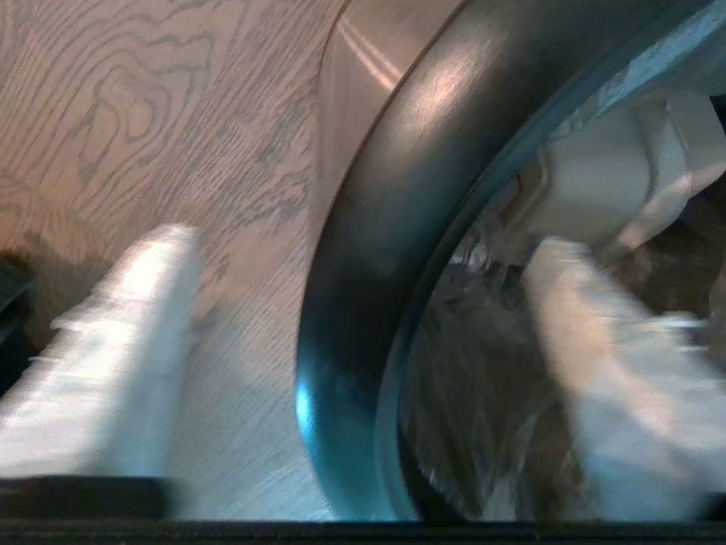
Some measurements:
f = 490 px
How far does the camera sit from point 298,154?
424 mm

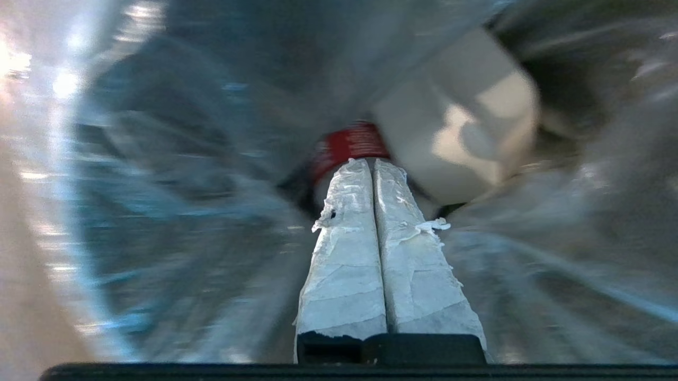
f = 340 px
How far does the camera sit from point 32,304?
553 mm

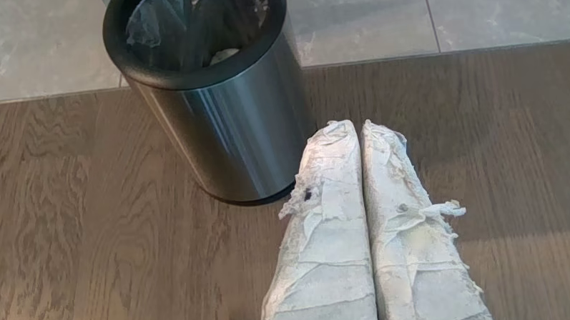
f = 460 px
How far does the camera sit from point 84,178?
851 mm

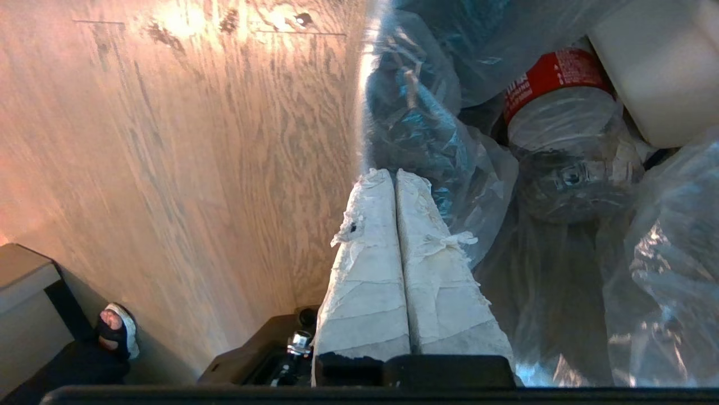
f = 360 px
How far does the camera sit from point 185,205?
752 mm

